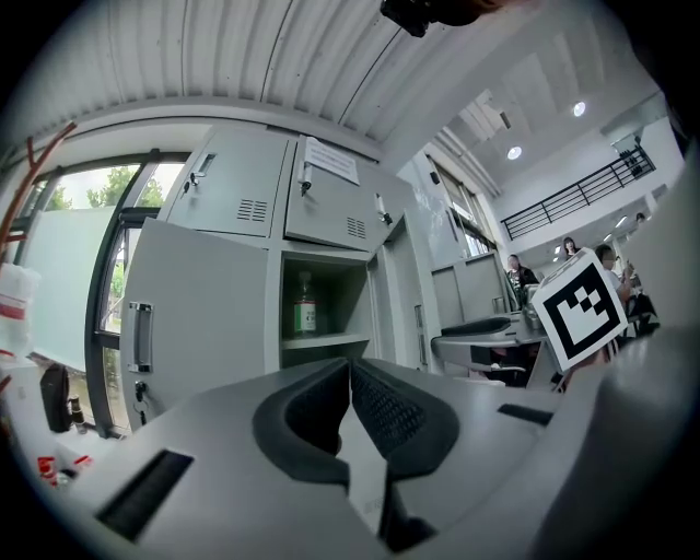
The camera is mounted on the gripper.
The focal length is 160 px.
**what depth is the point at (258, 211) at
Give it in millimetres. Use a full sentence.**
The range from the camera to the point at (258, 211) is 375 mm.

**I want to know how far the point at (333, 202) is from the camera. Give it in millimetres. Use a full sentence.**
The estimated depth of the point at (333, 202) from the camera is 471 mm.

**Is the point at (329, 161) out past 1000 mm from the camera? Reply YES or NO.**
NO

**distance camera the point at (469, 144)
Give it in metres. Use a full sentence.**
The z-distance from the camera to the point at (469, 144) is 3.334 m.

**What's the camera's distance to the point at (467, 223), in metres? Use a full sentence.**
The distance between the lens and the point at (467, 223) is 3.206 m.

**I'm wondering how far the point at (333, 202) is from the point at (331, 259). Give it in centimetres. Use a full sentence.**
The vector from the point at (331, 259) to the point at (333, 202) has a length of 17.6 cm.

